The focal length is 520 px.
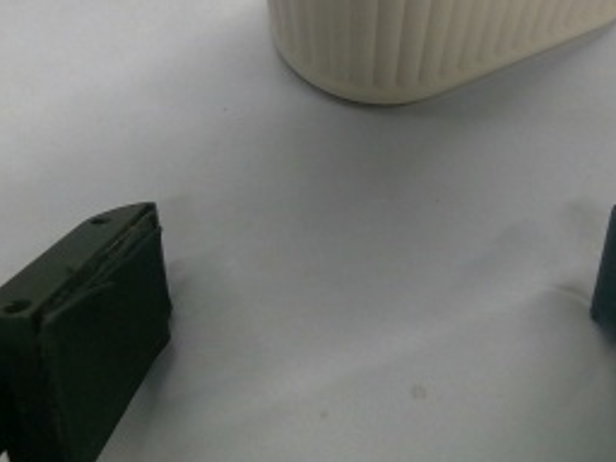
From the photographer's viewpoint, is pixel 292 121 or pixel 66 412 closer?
pixel 66 412

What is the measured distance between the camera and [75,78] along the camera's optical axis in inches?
5.00

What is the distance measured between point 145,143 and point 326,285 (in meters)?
0.052

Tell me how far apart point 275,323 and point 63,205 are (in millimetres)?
52

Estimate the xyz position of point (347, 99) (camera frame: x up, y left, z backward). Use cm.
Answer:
(3.0, -0.9, -11.9)

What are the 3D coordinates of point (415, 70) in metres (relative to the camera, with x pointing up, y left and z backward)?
(0.034, -0.023, -0.110)

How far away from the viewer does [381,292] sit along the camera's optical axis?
0.325ft

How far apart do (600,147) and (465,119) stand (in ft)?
0.099

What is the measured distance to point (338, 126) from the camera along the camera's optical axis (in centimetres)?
11.7

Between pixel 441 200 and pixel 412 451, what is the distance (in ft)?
0.162

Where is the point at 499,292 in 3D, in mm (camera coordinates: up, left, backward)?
(-12, -37, -98)

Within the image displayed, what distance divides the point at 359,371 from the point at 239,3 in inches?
3.83

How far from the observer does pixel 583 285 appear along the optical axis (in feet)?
0.319

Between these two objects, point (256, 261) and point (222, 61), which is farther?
point (222, 61)

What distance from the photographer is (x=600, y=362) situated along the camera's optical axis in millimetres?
91

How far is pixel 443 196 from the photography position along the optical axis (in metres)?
0.108

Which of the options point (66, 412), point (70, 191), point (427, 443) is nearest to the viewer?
point (66, 412)

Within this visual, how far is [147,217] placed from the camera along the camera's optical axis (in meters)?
0.085

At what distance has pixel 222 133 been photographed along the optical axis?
11.7cm

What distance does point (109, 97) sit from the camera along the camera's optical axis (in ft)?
0.406

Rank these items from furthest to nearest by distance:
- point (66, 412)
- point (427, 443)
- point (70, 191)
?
point (70, 191), point (427, 443), point (66, 412)

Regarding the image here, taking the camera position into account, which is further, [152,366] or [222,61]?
[222,61]

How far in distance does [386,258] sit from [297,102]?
4.3 cm
